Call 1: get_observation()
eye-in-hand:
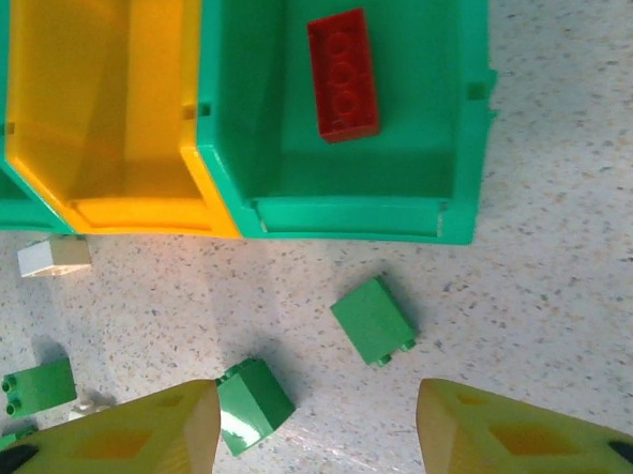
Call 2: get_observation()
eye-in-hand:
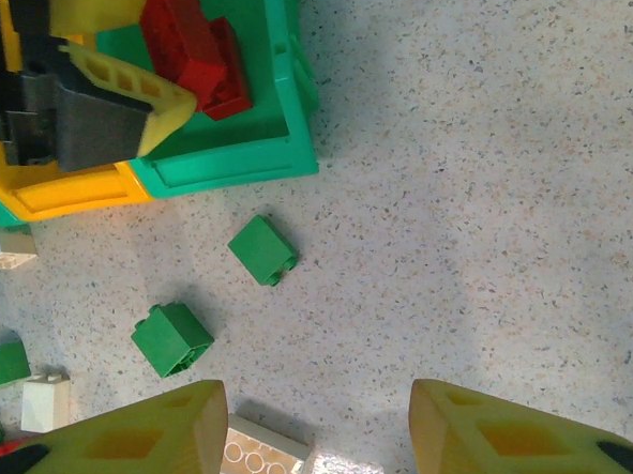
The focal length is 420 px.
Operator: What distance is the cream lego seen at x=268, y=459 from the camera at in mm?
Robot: 266 mm
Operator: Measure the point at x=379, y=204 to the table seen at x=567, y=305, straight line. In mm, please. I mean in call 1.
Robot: 110 mm
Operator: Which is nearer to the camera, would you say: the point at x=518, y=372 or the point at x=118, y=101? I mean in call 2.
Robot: the point at x=118, y=101
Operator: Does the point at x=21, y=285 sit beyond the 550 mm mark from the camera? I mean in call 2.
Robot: no
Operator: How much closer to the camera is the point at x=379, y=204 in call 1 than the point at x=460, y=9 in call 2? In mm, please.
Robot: 82 mm
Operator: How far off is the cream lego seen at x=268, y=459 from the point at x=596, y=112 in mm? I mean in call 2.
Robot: 295 mm
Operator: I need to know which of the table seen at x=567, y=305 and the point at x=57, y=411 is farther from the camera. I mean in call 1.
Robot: the point at x=57, y=411
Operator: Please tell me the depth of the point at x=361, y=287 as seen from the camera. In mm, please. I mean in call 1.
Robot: 229 mm
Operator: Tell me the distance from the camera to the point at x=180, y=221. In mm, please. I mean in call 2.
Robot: 321 mm
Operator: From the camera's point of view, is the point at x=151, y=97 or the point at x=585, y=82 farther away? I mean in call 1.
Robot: the point at x=151, y=97
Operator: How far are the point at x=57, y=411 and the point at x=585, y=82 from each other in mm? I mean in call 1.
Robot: 409 mm
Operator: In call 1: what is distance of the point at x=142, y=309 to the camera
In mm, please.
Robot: 292 mm
